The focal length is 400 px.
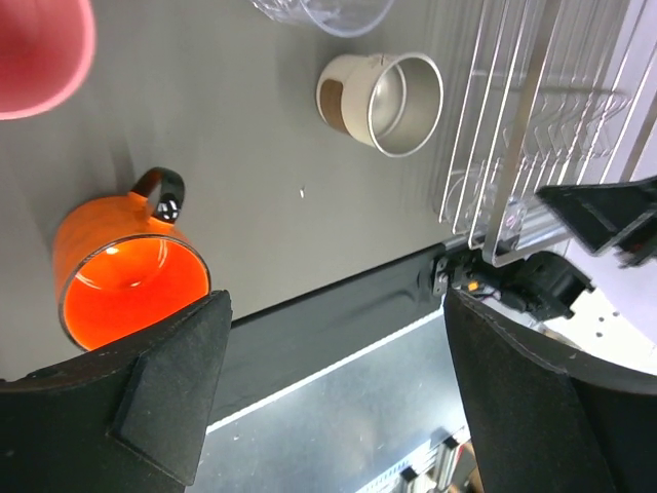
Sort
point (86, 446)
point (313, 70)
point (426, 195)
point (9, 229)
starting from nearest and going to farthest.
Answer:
point (86, 446)
point (9, 229)
point (313, 70)
point (426, 195)

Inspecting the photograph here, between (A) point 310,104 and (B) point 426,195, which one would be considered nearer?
(A) point 310,104

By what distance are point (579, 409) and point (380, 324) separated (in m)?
0.489

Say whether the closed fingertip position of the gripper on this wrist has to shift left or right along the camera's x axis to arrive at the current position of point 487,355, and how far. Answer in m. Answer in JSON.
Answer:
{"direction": "right", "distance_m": 0.039}

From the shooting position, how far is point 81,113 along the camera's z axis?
25.9 centimetres

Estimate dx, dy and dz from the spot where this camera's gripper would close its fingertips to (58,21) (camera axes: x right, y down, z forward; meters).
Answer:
(-0.136, -0.130, 0.045)

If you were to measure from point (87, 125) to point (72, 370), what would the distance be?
9.58 inches

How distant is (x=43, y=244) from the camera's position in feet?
0.913

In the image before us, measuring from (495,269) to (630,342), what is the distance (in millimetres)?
176

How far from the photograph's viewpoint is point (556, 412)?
0.071m

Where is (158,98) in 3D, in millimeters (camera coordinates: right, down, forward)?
(-124, -105, 281)

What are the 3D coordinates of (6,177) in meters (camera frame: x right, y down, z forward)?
(-0.207, -0.044, 0.251)

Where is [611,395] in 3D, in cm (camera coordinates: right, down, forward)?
(3.9, 2.1, 5.6)

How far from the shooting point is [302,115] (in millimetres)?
351

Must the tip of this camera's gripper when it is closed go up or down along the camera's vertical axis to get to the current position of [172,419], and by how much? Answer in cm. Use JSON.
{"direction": "down", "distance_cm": 2.3}

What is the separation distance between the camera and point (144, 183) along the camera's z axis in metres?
0.271

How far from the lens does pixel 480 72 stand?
0.458 m

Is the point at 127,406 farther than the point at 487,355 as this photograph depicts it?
No

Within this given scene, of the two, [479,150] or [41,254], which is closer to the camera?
[41,254]

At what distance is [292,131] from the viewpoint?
0.353 meters

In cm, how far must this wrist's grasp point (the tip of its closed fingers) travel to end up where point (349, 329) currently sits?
37.4

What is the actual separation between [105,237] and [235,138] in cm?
13.8

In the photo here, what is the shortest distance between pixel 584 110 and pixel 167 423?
73.2 centimetres

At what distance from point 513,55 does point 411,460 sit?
2.430 feet

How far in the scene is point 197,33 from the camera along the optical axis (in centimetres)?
27.7

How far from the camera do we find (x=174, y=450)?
97 mm

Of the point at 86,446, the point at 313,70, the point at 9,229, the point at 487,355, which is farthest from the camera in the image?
the point at 313,70
